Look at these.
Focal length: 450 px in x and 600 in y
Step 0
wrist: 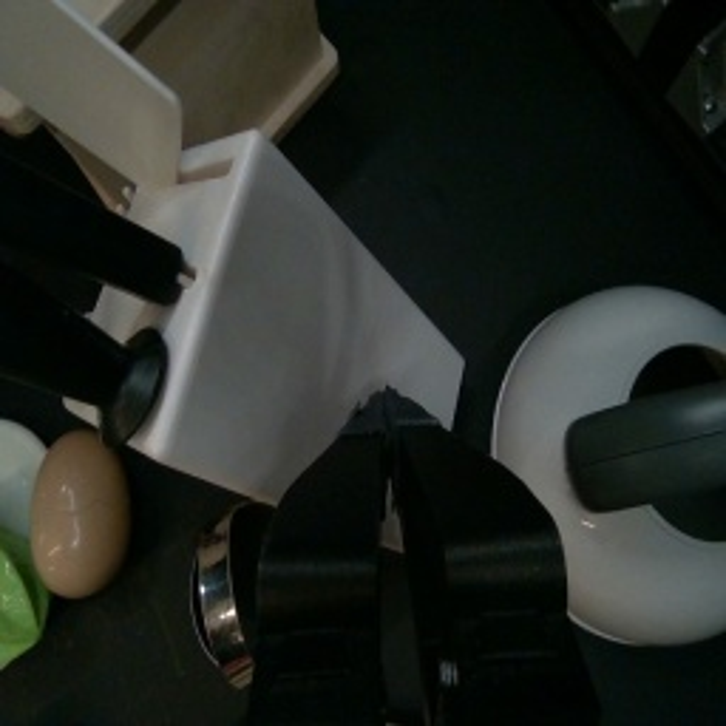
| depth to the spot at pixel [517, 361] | 19.8 centimeters. |
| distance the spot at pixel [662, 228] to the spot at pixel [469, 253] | 9.9 centimeters. |
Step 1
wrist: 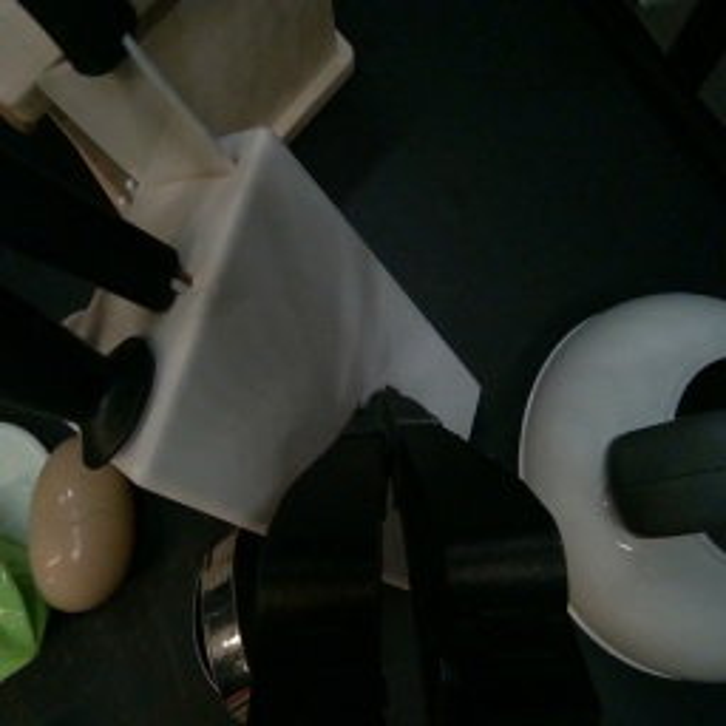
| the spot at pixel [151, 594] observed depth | 19.6 centimeters. |
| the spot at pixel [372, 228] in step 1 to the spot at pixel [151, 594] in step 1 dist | 16.5 centimeters. |
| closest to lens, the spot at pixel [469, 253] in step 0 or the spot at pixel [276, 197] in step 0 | The spot at pixel [276, 197] in step 0. |
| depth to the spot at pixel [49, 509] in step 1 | 17.1 centimeters. |
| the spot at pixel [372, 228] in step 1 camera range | 22.7 centimeters. |
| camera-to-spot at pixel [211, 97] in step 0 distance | 21.6 centimeters. |
